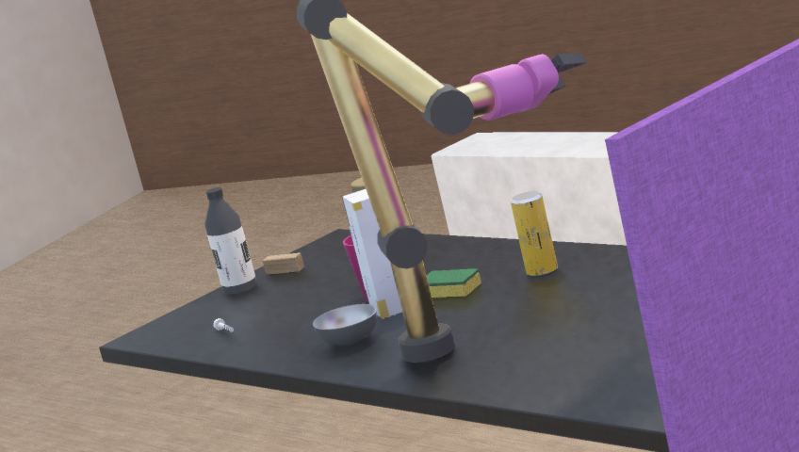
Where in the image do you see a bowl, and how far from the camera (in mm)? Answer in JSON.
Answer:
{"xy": [346, 324], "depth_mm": 2822}

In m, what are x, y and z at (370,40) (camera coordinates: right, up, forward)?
(-0.040, 0.259, 2.455)

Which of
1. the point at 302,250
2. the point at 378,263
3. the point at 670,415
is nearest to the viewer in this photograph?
the point at 670,415

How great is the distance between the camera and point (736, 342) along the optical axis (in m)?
2.219

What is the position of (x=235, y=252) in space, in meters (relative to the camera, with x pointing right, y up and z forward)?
(-0.297, -0.049, 3.165)

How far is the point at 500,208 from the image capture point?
444.0 centimetres

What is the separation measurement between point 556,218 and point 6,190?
358.7 cm

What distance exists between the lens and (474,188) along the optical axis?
4482 mm

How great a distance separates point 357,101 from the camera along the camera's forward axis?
8.239 feet

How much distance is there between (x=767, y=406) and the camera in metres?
2.272

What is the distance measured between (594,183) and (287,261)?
118.3 centimetres

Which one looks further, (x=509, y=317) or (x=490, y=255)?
(x=490, y=255)

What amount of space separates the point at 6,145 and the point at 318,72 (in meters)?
1.338

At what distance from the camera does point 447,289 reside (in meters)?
2.872

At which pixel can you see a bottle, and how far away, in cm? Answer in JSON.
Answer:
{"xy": [228, 245], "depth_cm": 315.9}

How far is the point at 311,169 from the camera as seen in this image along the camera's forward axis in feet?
24.779

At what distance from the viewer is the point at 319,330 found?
2748mm

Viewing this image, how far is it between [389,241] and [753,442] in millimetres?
615

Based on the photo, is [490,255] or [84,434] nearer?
[490,255]
